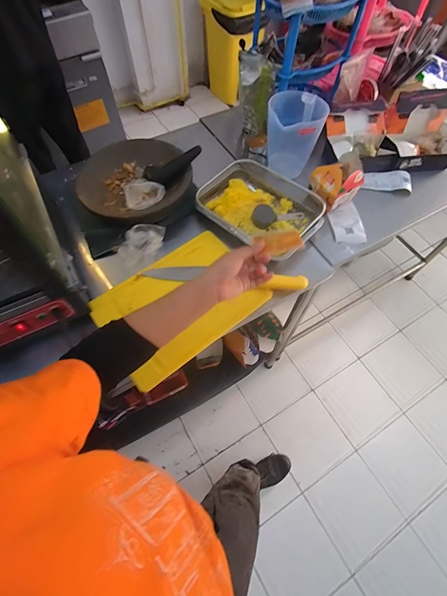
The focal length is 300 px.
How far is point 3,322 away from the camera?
21.47 inches

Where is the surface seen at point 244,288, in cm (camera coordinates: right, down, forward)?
(3.7, -1.7, 51.2)

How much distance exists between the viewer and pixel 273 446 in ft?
4.42

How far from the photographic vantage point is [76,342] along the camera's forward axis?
2.118 feet

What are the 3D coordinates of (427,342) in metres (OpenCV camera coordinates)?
(1.120, 0.245, 1.628)

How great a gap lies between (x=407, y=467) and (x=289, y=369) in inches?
26.00

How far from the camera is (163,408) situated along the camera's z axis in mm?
1267

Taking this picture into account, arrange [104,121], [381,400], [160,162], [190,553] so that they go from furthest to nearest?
[104,121], [381,400], [160,162], [190,553]

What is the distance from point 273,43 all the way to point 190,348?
37.90 inches

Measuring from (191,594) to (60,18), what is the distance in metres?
2.11

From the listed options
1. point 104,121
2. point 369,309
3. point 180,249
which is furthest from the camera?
point 104,121

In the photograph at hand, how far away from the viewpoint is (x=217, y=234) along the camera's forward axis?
88.6cm

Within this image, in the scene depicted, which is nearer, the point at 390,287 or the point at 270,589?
the point at 270,589

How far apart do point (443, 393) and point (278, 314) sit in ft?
3.69

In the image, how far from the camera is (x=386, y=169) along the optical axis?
88.2cm

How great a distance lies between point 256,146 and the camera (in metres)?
0.92

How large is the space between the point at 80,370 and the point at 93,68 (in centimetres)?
195.2

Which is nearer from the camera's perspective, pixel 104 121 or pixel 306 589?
pixel 306 589

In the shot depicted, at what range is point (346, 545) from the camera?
3.937ft

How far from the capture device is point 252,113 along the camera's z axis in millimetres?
873

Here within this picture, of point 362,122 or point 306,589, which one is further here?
point 306,589

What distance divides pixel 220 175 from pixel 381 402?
1.31 meters

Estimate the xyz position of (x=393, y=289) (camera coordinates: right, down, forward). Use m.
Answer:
(1.001, -0.049, 1.738)
